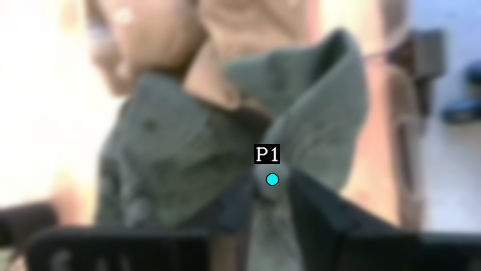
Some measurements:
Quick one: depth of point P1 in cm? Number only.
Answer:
10
